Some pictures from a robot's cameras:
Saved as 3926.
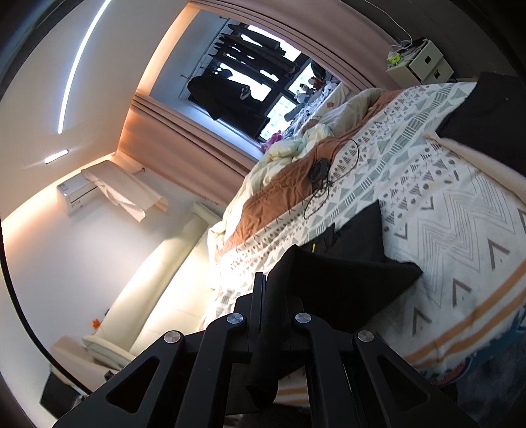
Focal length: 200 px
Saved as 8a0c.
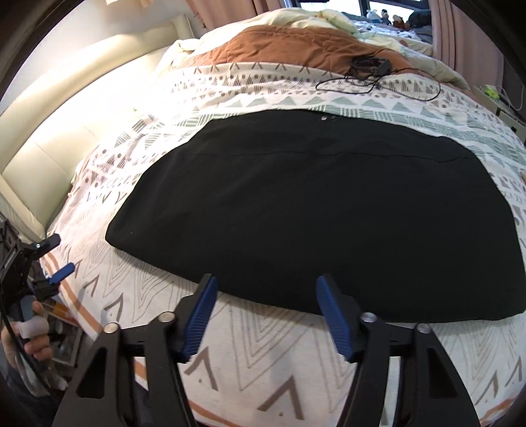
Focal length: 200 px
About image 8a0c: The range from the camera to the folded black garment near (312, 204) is 23 centimeters.
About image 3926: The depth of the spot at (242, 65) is 184 centimeters.
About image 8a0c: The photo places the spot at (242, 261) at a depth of 21 centimeters.
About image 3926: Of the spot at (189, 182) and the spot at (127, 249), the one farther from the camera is the spot at (189, 182).
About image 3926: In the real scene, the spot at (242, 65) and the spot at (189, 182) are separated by 154 centimeters, point to point.
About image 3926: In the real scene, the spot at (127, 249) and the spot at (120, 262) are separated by 15 centimeters, point to point.
